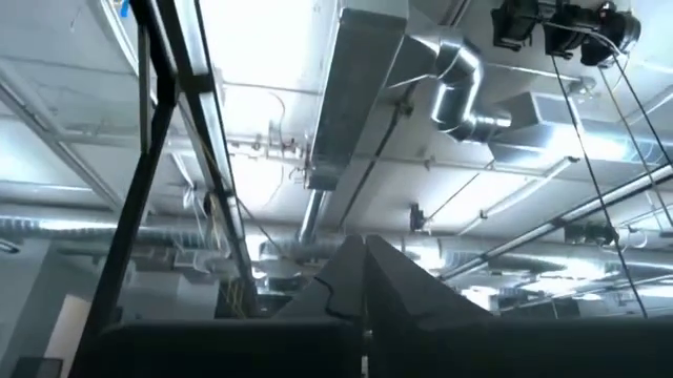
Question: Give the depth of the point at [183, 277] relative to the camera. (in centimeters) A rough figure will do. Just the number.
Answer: 461

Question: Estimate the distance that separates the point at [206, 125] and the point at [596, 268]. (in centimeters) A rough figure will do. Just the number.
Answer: 449

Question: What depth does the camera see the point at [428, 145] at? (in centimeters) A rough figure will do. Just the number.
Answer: 289

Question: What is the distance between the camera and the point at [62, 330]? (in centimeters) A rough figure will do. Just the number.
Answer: 406

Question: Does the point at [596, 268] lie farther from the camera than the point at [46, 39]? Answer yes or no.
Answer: yes

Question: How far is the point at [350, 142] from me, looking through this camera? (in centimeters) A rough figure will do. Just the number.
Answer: 232

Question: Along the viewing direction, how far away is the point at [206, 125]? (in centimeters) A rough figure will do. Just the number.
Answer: 171

